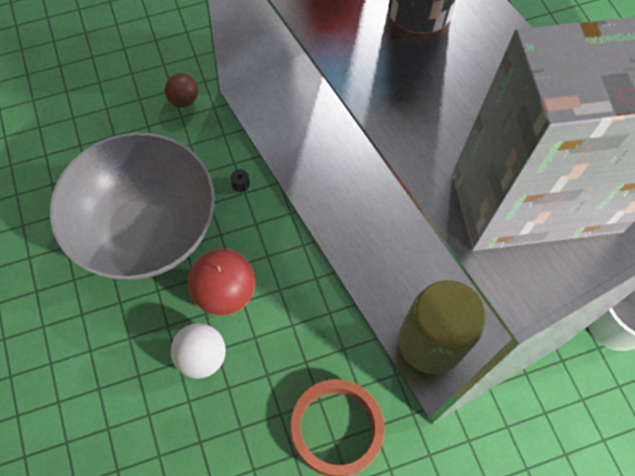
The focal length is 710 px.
For this image, determine the depth of the jar at [442, 326]. Give it in cm. -> About 68 centimeters.
Which has the larger distance to the camera, the box at [588, 127] or the ball at [198, 351]? -> The ball.
With the point at [477, 72] as zero, what's the depth of the point at [351, 155] in cm? -> About 31 centimeters.
What's the camera depth reading for the point at [444, 303] in cm? -> About 69 centimeters.
